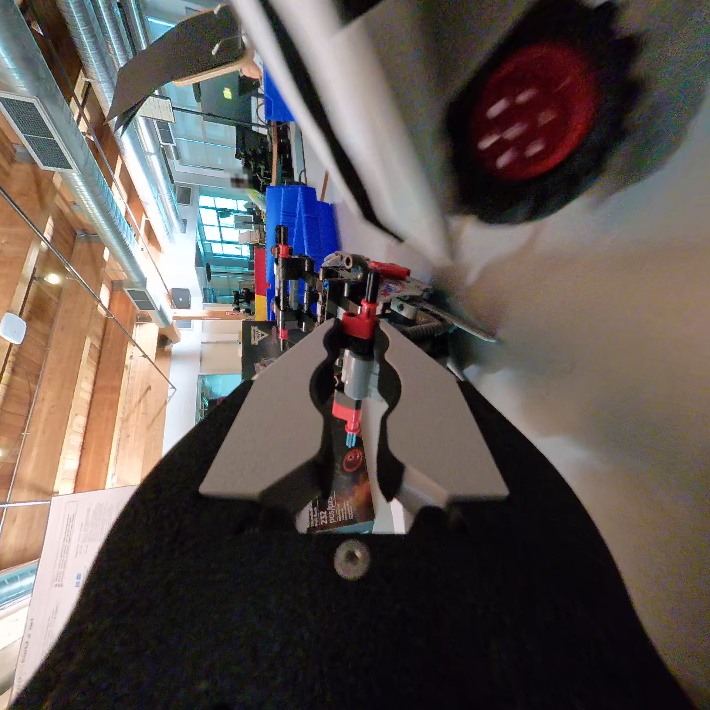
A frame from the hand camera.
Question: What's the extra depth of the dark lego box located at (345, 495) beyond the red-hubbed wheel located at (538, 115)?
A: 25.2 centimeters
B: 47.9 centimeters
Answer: A: 25.2 centimeters

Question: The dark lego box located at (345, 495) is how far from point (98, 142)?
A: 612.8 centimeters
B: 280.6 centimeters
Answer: A: 612.8 centimeters

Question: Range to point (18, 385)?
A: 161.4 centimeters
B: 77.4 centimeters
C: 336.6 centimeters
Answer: C: 336.6 centimeters

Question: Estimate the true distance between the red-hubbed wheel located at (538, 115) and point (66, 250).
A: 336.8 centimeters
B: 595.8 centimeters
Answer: B: 595.8 centimeters

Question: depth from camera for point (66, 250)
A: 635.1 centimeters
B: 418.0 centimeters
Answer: B: 418.0 centimeters

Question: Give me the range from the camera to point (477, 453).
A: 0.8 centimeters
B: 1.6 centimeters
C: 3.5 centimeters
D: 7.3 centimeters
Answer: D: 7.3 centimeters

